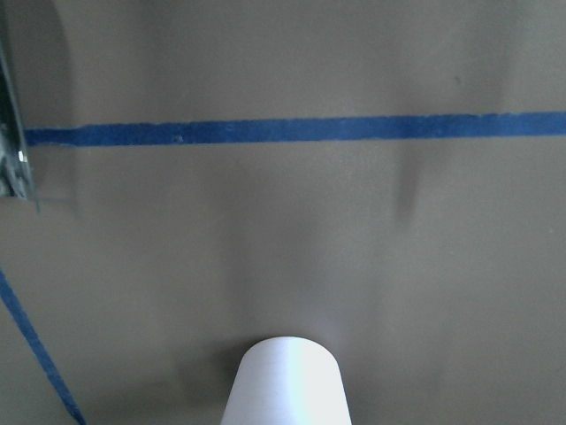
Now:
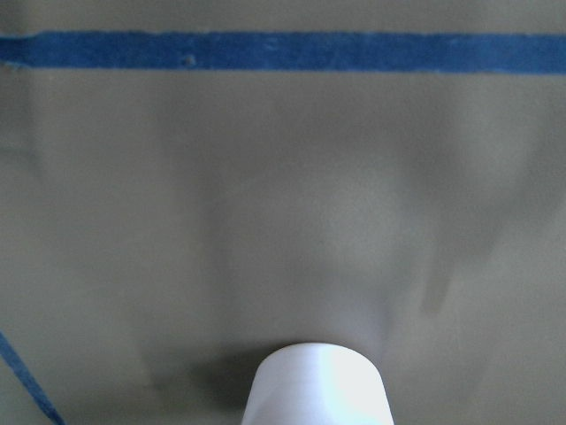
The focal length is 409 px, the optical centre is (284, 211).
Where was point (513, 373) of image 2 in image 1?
[441, 355]
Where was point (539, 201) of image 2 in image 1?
[423, 219]
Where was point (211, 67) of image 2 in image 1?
[193, 142]
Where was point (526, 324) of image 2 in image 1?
[439, 313]
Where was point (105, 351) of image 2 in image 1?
[122, 353]
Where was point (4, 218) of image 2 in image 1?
[51, 248]
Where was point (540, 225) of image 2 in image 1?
[428, 236]
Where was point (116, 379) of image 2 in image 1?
[130, 378]
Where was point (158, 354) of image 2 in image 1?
[163, 353]
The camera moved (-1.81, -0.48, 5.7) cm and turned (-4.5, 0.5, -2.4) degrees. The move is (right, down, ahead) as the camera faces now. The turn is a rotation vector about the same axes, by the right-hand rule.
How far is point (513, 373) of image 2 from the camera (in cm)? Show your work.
In image 1: (441, 355)
Lens distortion: small
Corrected for the turn = (441, 355) rotated by (4.5, -0.5, 2.4) degrees = (428, 326)
Shift in x = 428 − 513 = -85 px
Pixels from centre = 428 − 284 = 144 px
Depth = (focal length × move right − pixels from centre × move ahead) / shift = (409 × (-1.81) − 144 × 5.7) / (-85) = (-740.29 − 820.8) / (-85) = -1561.09 / (-85) = 18.4 cm
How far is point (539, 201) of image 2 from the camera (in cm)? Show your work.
In image 1: (423, 219)
Lens distortion: small
Corrected for the turn = (423, 219) rotated by (4.5, -0.5, 2.4) degrees = (419, 193)
Shift in x = 419 − 539 = -120 px
Pixels from centre = 419 − 284 = 135 px
Depth = (focal length × move right − pixels from centre × move ahead) / shift = (409 × (-1.81) − 135 × 5.7) / (-120) = (-740.29 − 769.5) / (-120) = -1509.79 / (-120) = 12.6 cm
